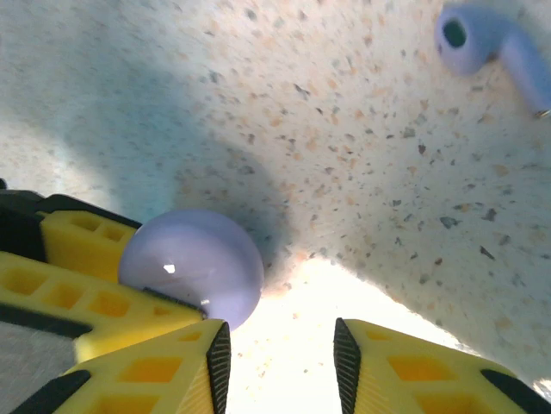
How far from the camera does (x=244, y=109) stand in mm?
124

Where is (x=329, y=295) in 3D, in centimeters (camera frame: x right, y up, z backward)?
(1.8, -2.9, -11.7)

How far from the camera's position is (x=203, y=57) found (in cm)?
13.1

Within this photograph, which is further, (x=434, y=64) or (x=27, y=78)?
(x=27, y=78)

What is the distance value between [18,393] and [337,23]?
133 millimetres

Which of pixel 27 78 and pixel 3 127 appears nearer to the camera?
pixel 27 78

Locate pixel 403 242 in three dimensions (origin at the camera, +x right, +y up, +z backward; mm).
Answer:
(37, -10, -99)

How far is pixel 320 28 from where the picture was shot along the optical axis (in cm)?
10.2

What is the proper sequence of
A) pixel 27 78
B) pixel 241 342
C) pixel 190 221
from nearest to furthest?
pixel 190 221 → pixel 241 342 → pixel 27 78

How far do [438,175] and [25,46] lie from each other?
26.1cm

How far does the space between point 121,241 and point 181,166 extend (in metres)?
0.041

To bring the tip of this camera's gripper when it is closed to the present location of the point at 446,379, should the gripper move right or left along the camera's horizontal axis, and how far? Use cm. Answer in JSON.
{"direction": "right", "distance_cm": 3.0}

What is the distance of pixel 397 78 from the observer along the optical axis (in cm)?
9.2

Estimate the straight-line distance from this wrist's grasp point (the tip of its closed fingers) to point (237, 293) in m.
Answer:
0.021

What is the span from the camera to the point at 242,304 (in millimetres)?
108

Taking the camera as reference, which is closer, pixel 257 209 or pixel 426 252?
pixel 426 252

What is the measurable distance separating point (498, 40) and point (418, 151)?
30mm

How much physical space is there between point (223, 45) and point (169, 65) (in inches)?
1.26

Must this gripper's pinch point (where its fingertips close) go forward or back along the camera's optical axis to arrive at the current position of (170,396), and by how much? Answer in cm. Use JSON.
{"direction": "back", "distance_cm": 3.8}

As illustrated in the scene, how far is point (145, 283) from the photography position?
0.349 ft

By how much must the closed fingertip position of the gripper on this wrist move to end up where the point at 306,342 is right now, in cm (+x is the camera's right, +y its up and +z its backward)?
(1.0, -1.5, -3.4)

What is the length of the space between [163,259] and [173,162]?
0.061 meters

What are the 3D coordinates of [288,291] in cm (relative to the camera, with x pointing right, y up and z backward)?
(0.5, -3.0, -12.7)

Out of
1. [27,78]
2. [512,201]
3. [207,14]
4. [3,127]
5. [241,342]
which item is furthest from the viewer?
[3,127]

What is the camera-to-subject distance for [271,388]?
14.1 centimetres

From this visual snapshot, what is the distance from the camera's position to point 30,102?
227 mm

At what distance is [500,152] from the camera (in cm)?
8.2
